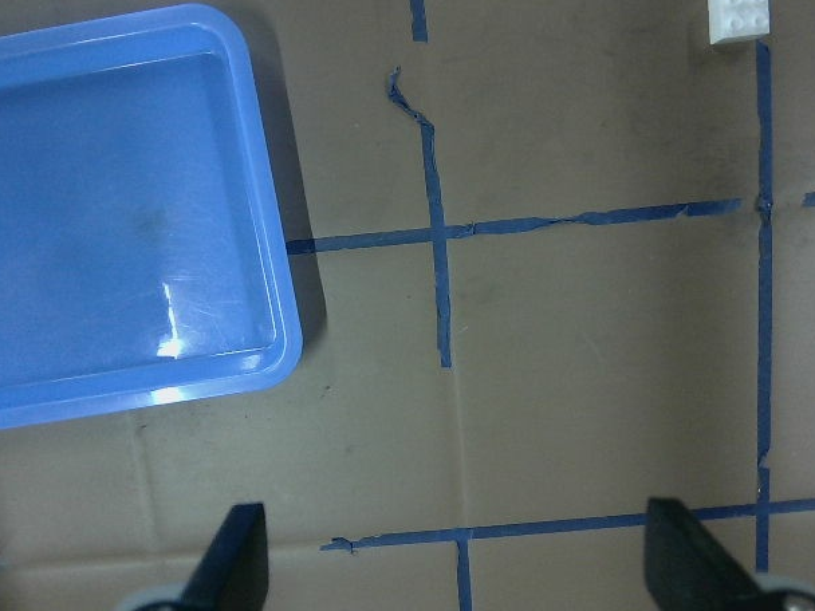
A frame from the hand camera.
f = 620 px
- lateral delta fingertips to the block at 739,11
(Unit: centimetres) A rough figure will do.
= right: 21
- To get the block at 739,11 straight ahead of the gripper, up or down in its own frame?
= up
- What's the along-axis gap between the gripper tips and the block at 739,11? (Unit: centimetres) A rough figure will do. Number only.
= 28
